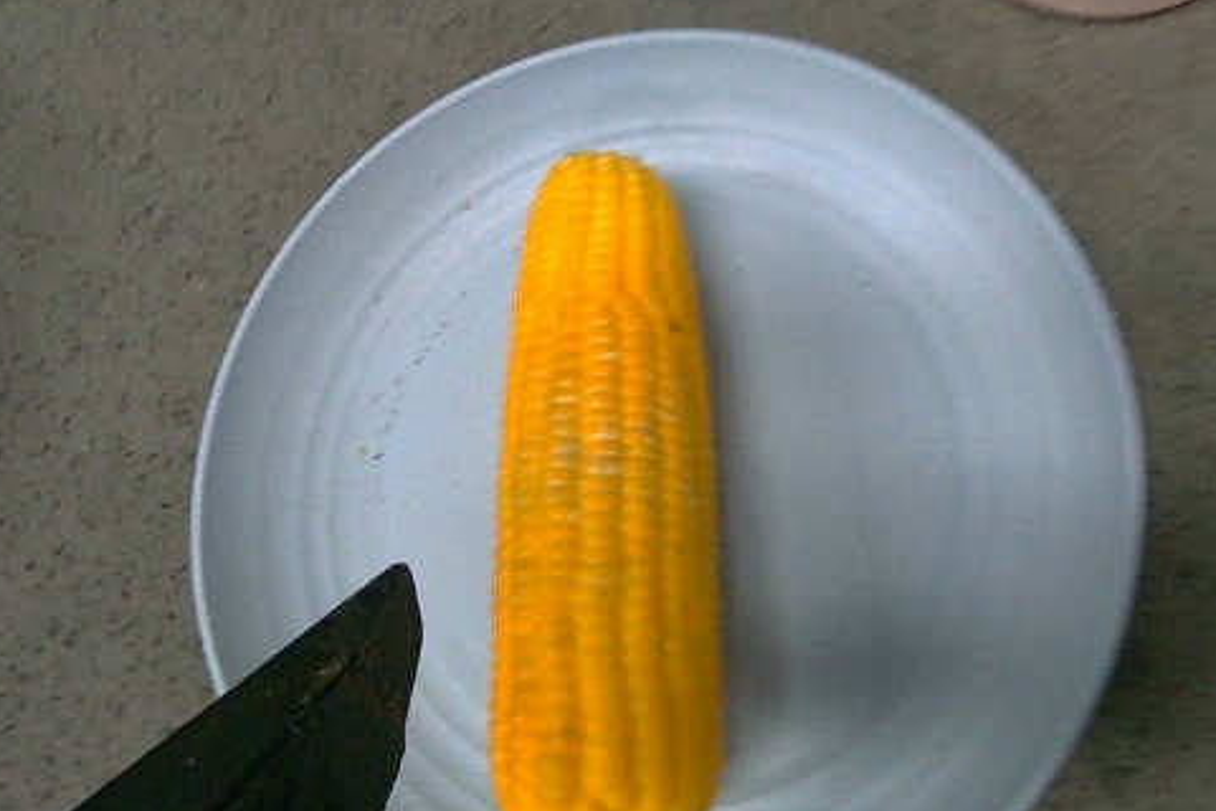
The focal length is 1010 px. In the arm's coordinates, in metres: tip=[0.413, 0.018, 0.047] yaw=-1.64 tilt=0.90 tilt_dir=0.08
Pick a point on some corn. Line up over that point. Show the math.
Corn: pixel (609, 695)
Where the gripper would land: (874, 680)
Offset right in the image ≈ -0.049 m
Offset up in the image ≈ -0.006 m
Image right, in the arm's axes = (cos(yaw), sin(yaw)) = (cos(-1.64), sin(-1.64)) = (-0.069, -0.998)
Image up, in the arm's axes = (-sin(yaw), cos(yaw)) = (0.998, -0.069)
Move = offset right × image right + offset up × image up = -0.049 × (-0.069, -0.998) + (-0.006) × (0.998, -0.069) = (-0.003, 0.049) m
Target = tip + move = (0.413, 0.018) + (-0.003, 0.049) = (0.410, 0.067) m
Length of the move = √((-0.003)² + 0.049²) = 0.049 m
Lined up already (within 0.02 m)? 0.049 ≥ 0.02, so no
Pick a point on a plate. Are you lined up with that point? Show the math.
Plate: pixel (936, 477)
Where the gripper would land: (874, 680)
Offset right in the image ≈ 0.017 m
Offset up in the image ≈ 0.046 m
Image right, in the arm's axes = (cos(yaw), sin(yaw)) = (cos(-1.64), sin(-1.64)) = (-0.069, -0.998)
Image up, in the arm's axes = (-sin(yaw), cos(yaw)) = (0.998, -0.069)
Move = offset right × image right + offset up × image up = 0.017 × (-0.069, -0.998) + 0.046 × (0.998, -0.069) = (0.045, -0.020) m
Target = tip + move = (0.413, 0.018) + (0.045, -0.020) = (0.458, -0.002) m
Length of the move = √(0.045² + (-0.020)²) = 0.049 m
Lined up (within 0.02 m)? 0.049 ≥ 0.02, so no
